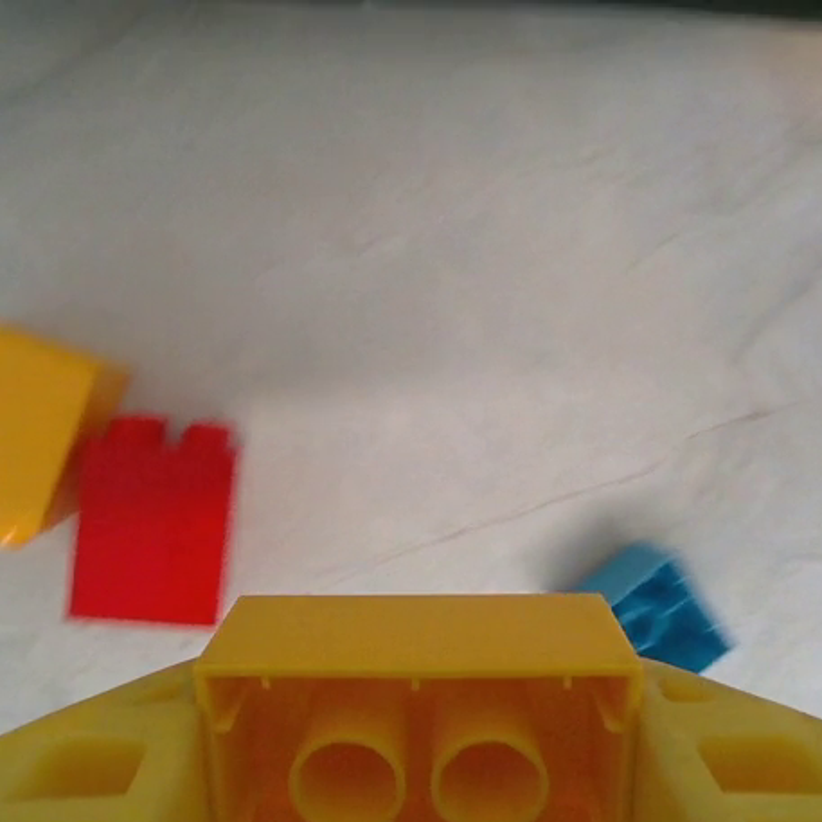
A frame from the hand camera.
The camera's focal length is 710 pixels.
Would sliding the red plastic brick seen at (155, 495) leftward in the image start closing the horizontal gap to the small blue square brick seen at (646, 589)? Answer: No.
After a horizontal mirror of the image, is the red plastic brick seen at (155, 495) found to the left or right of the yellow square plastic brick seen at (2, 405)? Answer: Left.
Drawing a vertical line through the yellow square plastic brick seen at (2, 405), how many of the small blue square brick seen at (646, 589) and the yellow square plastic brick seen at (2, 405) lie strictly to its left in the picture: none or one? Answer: None.
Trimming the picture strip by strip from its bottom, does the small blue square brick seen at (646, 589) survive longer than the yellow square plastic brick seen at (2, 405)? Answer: No.
